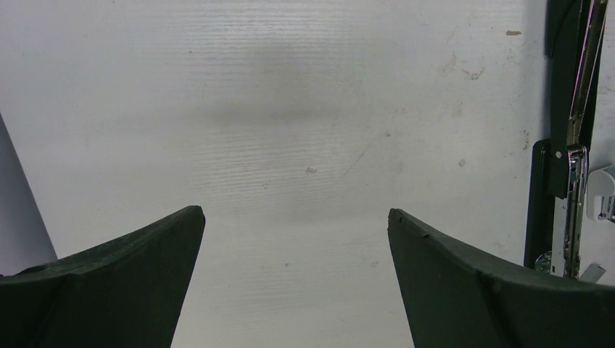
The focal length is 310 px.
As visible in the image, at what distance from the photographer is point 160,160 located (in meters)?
0.254

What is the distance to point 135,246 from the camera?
92 millimetres

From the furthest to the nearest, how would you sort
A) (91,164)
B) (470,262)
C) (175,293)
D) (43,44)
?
(91,164) → (43,44) → (175,293) → (470,262)

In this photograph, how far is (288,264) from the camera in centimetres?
30.3

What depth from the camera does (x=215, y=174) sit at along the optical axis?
26.3 centimetres

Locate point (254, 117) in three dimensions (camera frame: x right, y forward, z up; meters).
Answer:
(-0.041, 0.249, 0.048)

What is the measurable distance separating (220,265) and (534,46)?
329mm

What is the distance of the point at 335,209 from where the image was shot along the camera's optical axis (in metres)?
0.286

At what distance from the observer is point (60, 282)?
2.50 inches

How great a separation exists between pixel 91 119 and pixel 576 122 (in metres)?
0.383

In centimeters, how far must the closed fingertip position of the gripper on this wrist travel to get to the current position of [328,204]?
13.7

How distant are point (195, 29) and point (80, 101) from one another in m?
0.103

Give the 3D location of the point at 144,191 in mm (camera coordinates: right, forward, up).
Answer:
(-135, 262, -12)

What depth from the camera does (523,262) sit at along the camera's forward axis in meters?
0.331

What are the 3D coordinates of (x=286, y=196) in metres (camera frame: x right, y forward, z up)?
(-0.017, 0.277, -0.016)

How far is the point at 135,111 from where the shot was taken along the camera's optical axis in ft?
0.783

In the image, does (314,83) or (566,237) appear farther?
(566,237)

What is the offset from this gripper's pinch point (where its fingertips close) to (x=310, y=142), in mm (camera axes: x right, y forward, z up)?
(9, 112, 46)

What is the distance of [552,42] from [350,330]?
325 mm

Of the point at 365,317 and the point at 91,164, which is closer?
the point at 91,164

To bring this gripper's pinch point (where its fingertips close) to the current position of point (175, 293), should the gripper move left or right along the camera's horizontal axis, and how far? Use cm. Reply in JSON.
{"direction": "left", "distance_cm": 4.4}

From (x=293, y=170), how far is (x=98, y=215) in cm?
17.2

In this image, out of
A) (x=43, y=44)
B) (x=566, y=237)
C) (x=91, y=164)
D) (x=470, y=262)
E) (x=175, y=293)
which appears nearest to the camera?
(x=470, y=262)

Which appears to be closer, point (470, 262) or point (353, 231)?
point (470, 262)

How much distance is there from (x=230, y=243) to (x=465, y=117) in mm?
235

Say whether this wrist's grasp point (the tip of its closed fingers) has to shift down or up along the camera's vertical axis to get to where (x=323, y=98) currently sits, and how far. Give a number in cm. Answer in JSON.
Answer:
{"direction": "up", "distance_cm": 8.0}

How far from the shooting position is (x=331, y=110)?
0.254 meters
